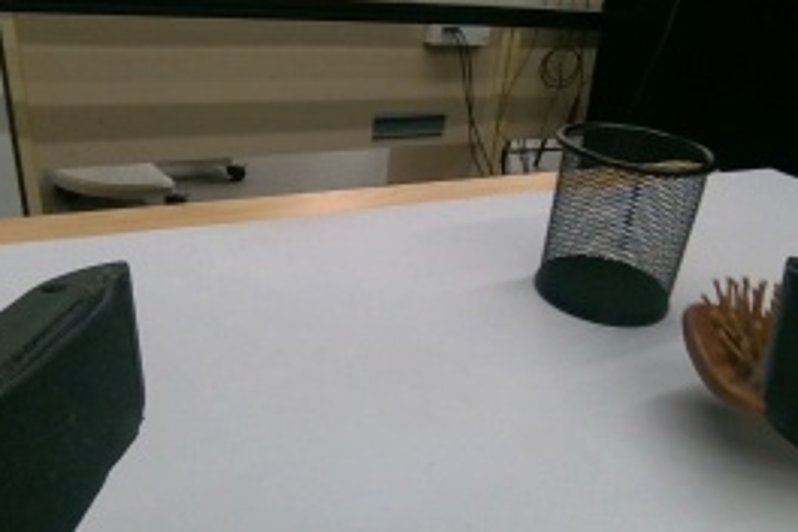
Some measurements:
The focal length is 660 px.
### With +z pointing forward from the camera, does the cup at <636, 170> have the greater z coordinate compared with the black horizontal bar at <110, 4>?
no

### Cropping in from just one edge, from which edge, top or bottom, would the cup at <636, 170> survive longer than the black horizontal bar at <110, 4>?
top

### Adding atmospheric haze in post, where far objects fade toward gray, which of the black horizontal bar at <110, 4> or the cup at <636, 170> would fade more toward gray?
the black horizontal bar

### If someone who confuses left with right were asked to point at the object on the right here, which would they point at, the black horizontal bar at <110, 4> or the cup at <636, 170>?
the black horizontal bar

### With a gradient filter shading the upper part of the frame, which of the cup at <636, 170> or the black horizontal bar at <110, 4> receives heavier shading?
the black horizontal bar

